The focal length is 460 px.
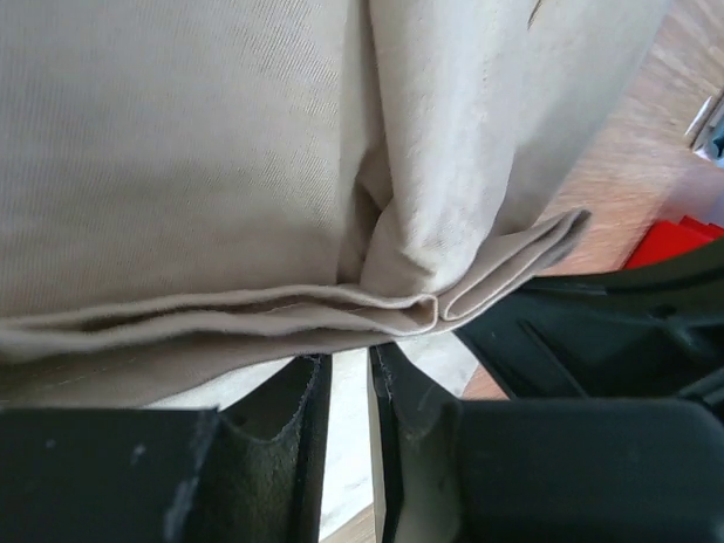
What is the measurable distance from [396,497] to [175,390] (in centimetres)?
7.9

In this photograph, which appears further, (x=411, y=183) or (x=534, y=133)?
(x=534, y=133)

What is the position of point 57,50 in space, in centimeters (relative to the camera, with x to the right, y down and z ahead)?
(-5.3, -3.8, 7.9)

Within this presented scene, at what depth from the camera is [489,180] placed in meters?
0.16

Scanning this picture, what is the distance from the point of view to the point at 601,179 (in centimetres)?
28.3

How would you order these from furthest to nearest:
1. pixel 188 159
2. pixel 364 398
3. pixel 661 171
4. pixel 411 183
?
pixel 661 171 > pixel 364 398 > pixel 411 183 > pixel 188 159

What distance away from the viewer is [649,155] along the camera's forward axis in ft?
1.04

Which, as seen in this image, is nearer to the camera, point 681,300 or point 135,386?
point 135,386

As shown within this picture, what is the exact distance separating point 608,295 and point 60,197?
17.5 centimetres

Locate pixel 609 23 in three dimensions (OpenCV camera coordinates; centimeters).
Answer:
(9.4, -9.4, 17.3)

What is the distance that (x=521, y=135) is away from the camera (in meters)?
0.18

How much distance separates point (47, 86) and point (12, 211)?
0.03 m

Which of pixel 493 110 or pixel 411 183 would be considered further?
pixel 493 110

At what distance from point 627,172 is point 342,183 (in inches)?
10.16

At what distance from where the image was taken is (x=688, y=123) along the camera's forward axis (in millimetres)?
334

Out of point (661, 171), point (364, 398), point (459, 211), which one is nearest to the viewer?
point (459, 211)

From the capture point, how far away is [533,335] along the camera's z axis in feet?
0.56

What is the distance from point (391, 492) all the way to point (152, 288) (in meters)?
0.08

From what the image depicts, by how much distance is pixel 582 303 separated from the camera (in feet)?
0.55

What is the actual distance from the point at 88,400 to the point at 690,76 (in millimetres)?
359

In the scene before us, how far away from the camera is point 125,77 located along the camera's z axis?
87mm

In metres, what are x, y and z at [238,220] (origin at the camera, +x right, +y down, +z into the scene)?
(-0.032, -0.013, 0.119)

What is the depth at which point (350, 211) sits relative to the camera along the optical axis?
0.14 metres
